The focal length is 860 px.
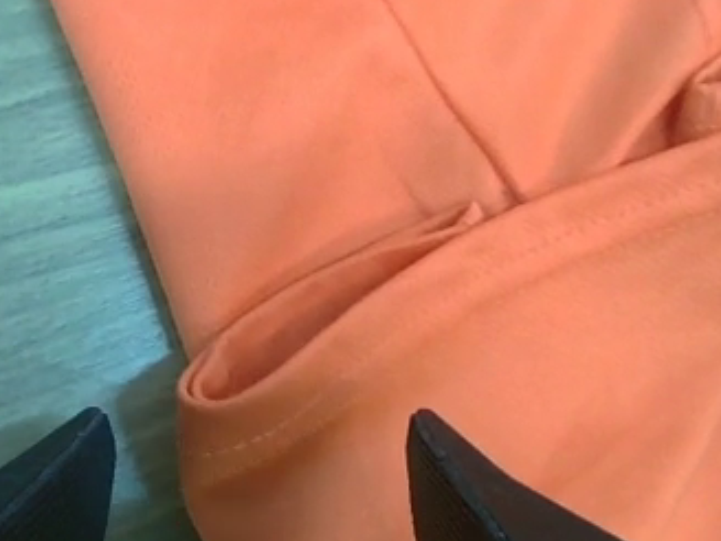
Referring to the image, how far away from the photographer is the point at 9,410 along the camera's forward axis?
151 millimetres

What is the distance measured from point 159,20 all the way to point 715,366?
142 mm

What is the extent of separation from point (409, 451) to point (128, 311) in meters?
0.060

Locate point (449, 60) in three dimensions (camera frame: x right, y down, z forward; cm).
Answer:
(1.9, -4.6, 19.3)

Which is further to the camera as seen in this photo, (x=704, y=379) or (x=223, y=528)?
(x=704, y=379)

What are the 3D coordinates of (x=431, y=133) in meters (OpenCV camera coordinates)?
(0.015, -0.029, 0.188)

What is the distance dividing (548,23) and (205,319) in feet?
0.346

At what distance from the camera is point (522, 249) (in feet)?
0.594

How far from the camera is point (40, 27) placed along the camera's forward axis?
164 mm

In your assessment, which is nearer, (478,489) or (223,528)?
(478,489)

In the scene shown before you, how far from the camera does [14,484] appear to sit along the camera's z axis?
0.337ft

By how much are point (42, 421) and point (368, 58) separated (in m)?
0.099

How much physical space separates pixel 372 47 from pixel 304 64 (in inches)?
0.65

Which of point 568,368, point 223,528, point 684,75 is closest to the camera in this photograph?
point 223,528

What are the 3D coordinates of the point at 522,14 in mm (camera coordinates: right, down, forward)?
(36, -58, 202)

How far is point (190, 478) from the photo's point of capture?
15.2 cm

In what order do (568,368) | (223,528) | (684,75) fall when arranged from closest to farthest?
1. (223,528)
2. (568,368)
3. (684,75)

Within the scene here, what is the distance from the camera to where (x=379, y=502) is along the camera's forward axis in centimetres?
16.7

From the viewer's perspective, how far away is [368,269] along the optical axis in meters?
0.173

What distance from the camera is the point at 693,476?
202mm

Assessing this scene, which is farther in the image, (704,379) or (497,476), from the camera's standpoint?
(704,379)

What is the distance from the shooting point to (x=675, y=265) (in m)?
0.195

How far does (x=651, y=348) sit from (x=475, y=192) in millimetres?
52
